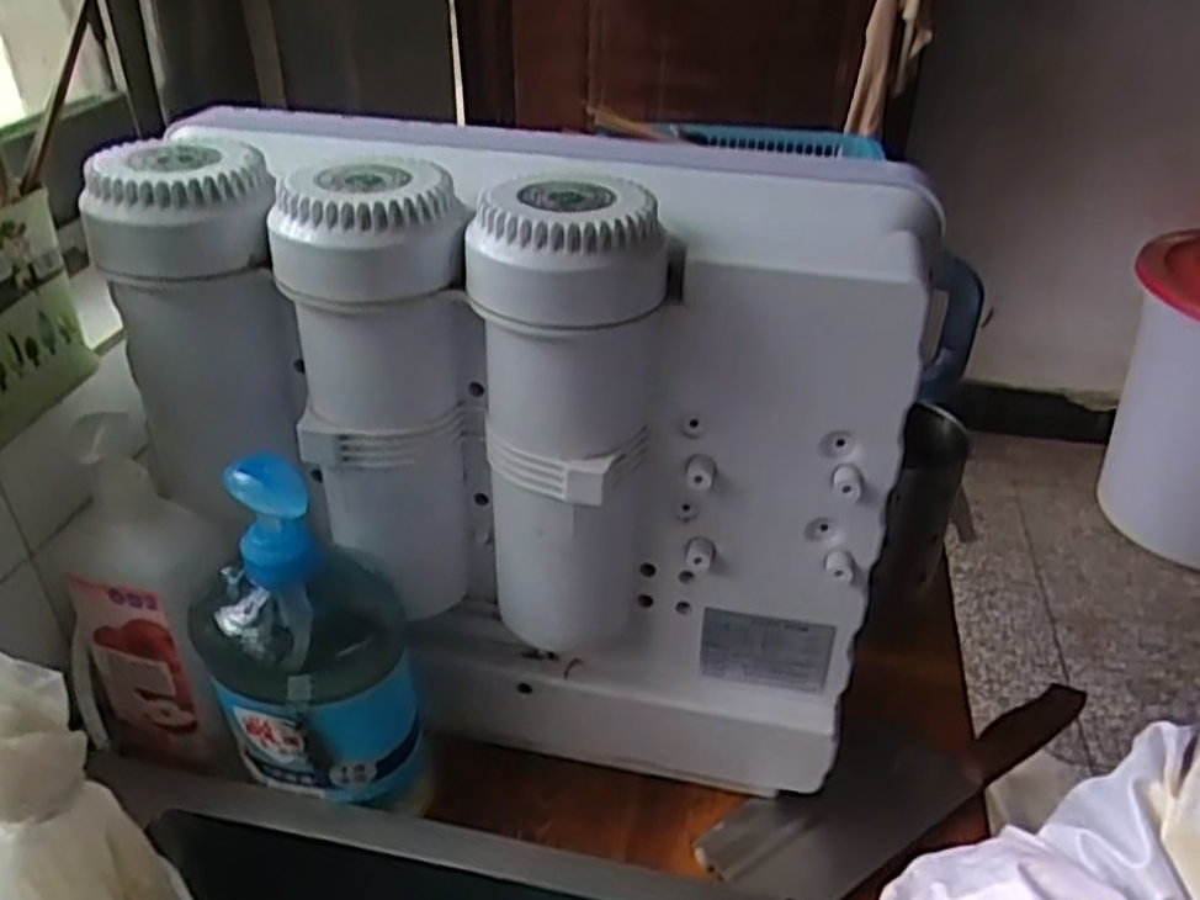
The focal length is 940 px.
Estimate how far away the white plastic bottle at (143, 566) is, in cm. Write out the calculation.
Edge pixels: (134, 418), (138, 747)
Actual span ≈ 19.6 cm
Span in pixels = √((138 - 134)² + (747 - 418)²) = 329 px
Depth = focal length · actual span / span in pixels = 940 · 19.6 / 329 = 56.0 cm
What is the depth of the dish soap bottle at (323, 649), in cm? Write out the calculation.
Edge pixels: (239, 458), (386, 806)
Actual span ≈ 21.3 cm
Span in pixels = √((386 - 239)² + (806 - 458)²) = 378 px
Depth = focal length · actual span / span in pixels = 940 · 21.3 / 378 = 53.0 cm
